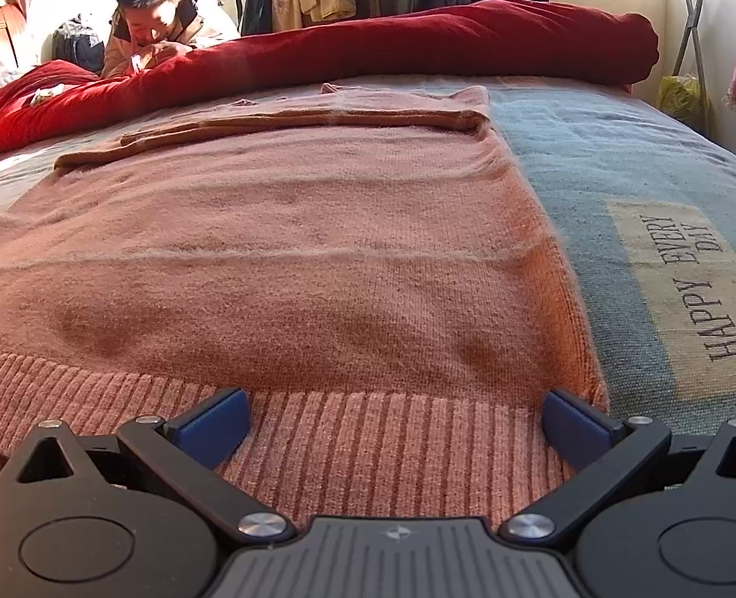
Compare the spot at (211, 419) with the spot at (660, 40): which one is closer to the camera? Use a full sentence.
Measured from the camera, the closer of the spot at (211, 419) and the spot at (660, 40) is the spot at (211, 419).
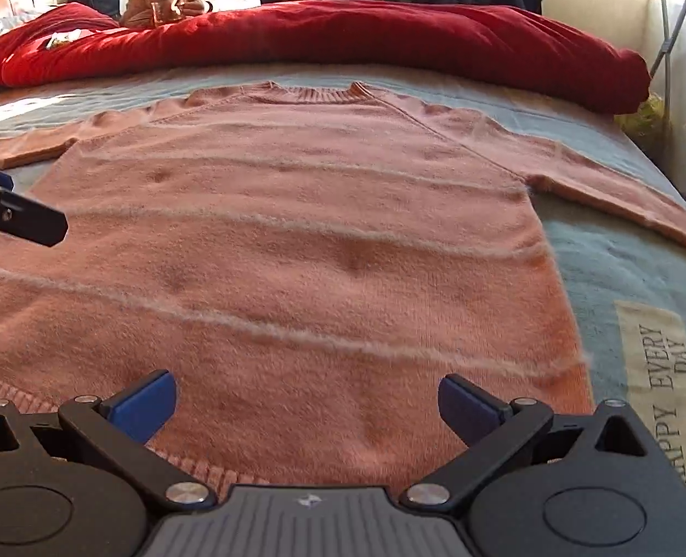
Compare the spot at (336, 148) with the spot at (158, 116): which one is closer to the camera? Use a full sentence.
Measured from the camera, the closer of the spot at (336, 148) and the spot at (158, 116) is the spot at (336, 148).
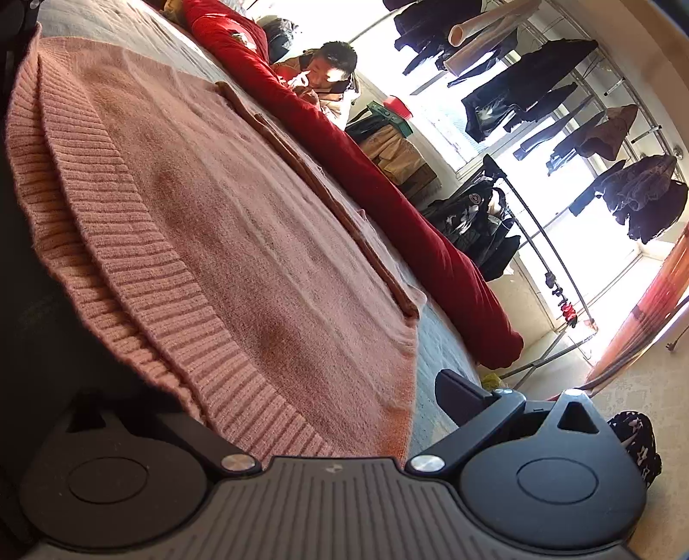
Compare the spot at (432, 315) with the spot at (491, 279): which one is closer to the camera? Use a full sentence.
Measured from the camera, the closer of the spot at (432, 315) and the spot at (491, 279) is the spot at (432, 315).
